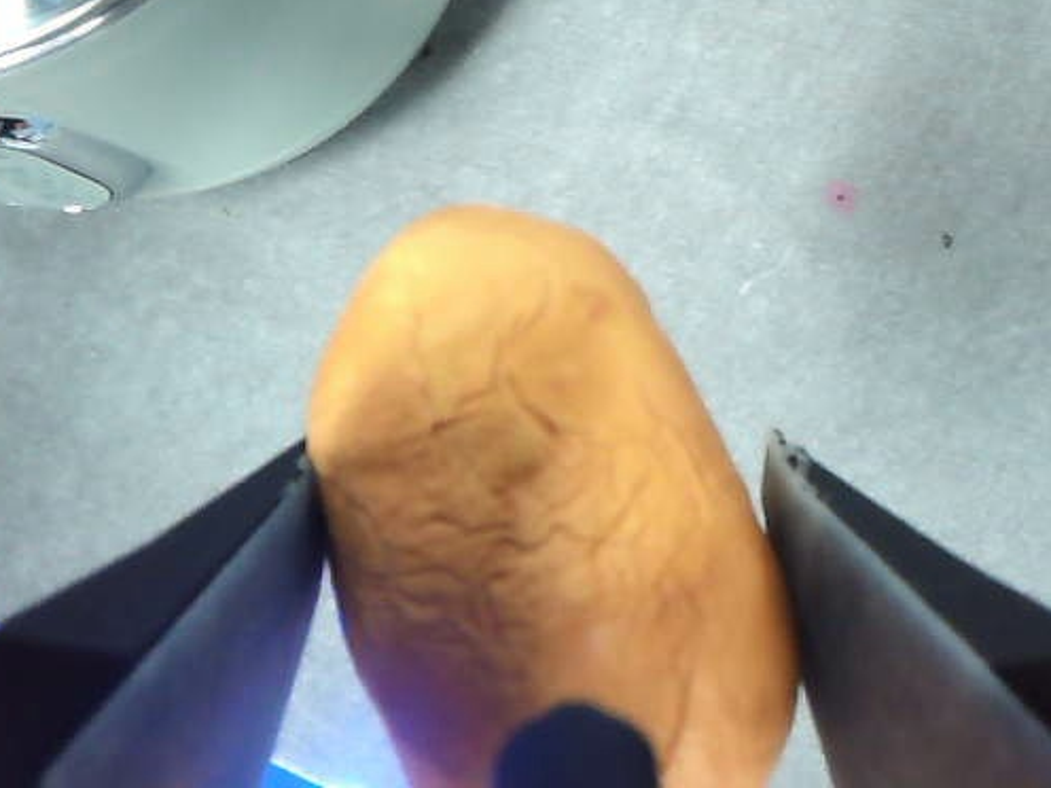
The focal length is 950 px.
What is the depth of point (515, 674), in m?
0.09
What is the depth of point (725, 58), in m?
0.34
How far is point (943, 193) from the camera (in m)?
0.33
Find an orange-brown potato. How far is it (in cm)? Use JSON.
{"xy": [545, 534], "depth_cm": 9.6}
